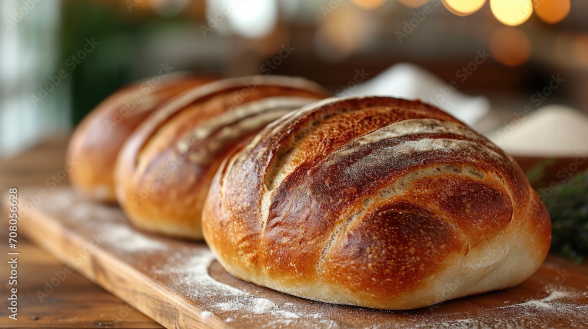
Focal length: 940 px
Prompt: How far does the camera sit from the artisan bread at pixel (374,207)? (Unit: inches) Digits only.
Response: 22.1

